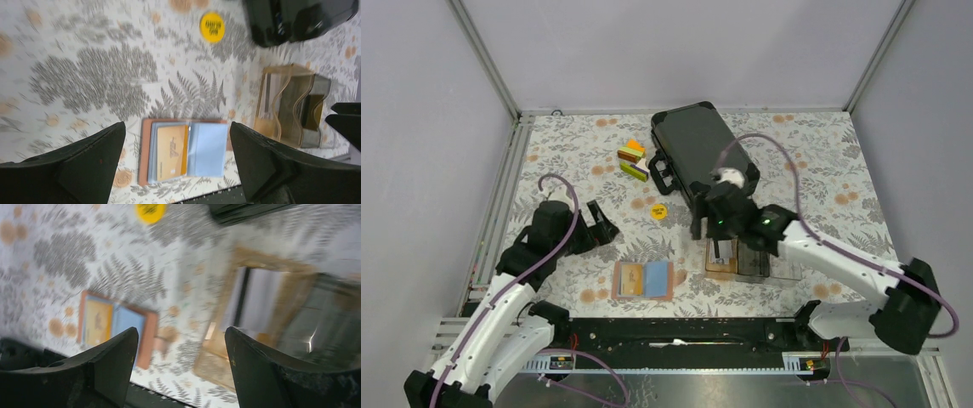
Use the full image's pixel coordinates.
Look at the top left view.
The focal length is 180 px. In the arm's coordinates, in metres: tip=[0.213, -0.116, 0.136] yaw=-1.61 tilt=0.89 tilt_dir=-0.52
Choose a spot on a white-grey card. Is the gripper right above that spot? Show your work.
White-grey card: at (266, 98)
Spot straight below the gripper: (133, 107)
Gap right in the picture ≈ 0.289 m
Gap up in the picture ≈ 0.004 m
Picture right, in the arm's axes = (cos(yaw), sin(yaw)) = (cos(-1.61), sin(-1.61)) = (-0.039, -0.999)
Picture up, in the arm's axes = (-sin(yaw), cos(yaw)) = (0.999, -0.039)
Move = gap right × picture right + gap up × picture up = 0.289 × (-0.039, -0.999) + 0.004 × (0.999, -0.039) = (-0.007, -0.289) m
New position = tip + move = (0.213, -0.116) + (-0.007, -0.289) = (0.206, -0.405) m
Distance to move = √((-0.007)² + (-0.289)²) = 0.289 m
Lined up (within 0.02 m)? 0.289 ≥ 0.02, so no
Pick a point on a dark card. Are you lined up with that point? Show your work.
Dark card: at (312, 112)
Spot straight below the gripper: (133, 107)
Gap right in the picture ≈ 0.415 m
Gap up in the picture ≈ -0.034 m
Picture right, in the arm's axes = (cos(yaw), sin(yaw)) = (cos(-1.61), sin(-1.61)) = (-0.039, -0.999)
Picture up, in the arm's axes = (-sin(yaw), cos(yaw)) = (0.999, -0.039)
Move = gap right × picture right + gap up × picture up = 0.415 × (-0.039, -0.999) + (-0.034) × (0.999, -0.039) = (-0.050, -0.413) m
New position = tip + move = (0.213, -0.116) + (-0.050, -0.413) = (0.163, -0.529) m
Distance to move = √((-0.050)² + (-0.413)²) = 0.416 m
Lined up (within 0.02 m)? 0.416 ≥ 0.02, so no
